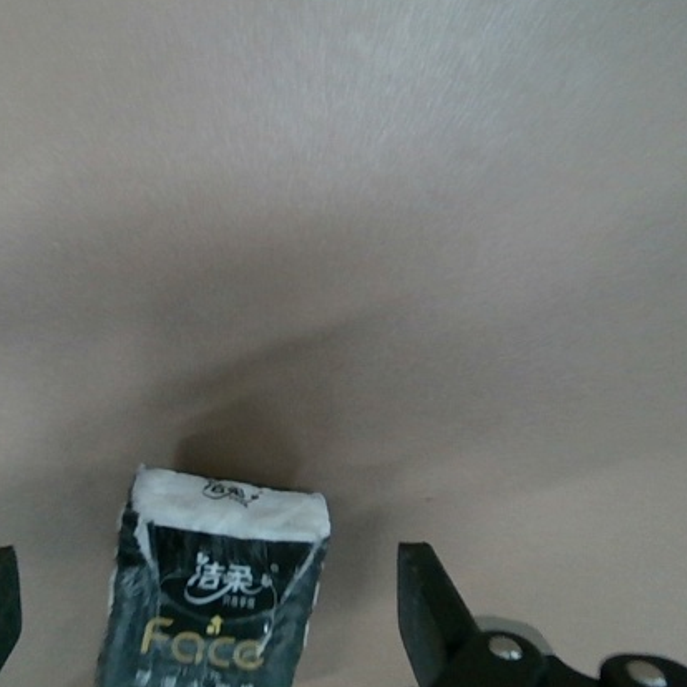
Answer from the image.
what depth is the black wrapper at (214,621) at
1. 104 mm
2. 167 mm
2
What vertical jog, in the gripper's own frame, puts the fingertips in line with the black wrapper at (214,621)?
down: 19 mm
